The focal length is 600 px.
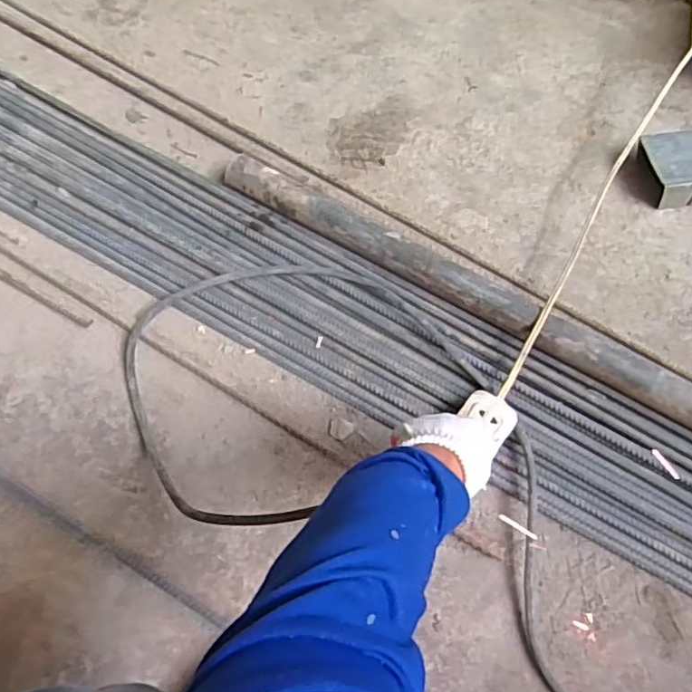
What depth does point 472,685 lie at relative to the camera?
0.578 m

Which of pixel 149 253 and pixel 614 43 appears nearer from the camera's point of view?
pixel 149 253

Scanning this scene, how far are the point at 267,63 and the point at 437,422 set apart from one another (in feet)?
2.368

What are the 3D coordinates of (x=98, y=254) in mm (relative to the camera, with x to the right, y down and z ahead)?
(-318, -119, 820)

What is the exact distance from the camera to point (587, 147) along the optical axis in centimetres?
88.9

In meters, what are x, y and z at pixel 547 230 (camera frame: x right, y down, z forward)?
(0.284, -0.163, 0.820)

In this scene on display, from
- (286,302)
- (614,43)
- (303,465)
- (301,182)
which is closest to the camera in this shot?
(303,465)

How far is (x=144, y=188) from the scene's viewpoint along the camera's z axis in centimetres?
86.7

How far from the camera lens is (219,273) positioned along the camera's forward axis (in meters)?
0.782

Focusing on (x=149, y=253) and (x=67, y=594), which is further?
(x=149, y=253)

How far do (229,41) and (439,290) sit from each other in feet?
1.979

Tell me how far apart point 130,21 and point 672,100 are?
91.3 cm

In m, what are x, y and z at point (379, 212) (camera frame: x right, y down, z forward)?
(0.050, -0.187, 0.837)

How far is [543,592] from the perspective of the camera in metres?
0.610

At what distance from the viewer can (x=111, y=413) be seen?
725mm

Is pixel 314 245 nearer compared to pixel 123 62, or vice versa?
pixel 314 245

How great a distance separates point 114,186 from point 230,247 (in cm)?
20.2

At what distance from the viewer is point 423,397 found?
70.3 centimetres

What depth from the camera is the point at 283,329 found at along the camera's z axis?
75.7cm

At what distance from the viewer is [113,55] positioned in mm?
1007

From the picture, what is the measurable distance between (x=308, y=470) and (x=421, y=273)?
27.7 centimetres

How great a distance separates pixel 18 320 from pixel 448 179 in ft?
1.955

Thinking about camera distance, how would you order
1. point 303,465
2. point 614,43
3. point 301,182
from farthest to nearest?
1. point 614,43
2. point 301,182
3. point 303,465
